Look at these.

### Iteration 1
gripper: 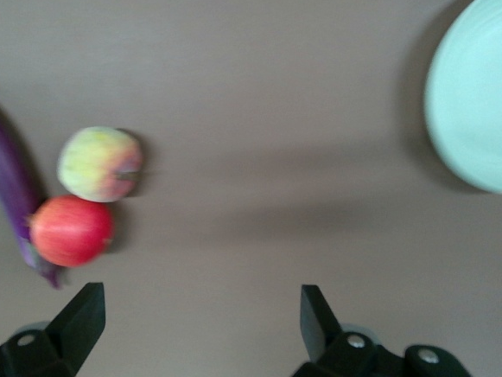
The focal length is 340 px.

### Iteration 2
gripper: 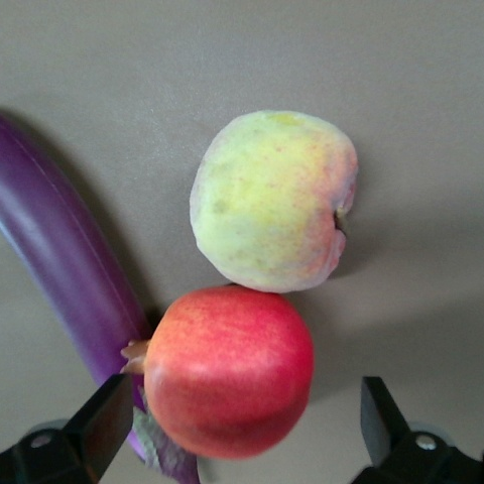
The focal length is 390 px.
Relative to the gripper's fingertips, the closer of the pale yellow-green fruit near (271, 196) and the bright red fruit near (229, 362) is the bright red fruit.
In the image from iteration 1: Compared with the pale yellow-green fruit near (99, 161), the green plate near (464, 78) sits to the right in the photo.
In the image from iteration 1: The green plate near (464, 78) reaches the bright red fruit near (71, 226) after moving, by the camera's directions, 41.4cm to the left, 15.5cm down and 0.5cm back.
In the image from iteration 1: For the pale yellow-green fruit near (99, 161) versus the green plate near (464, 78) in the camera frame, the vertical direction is down.
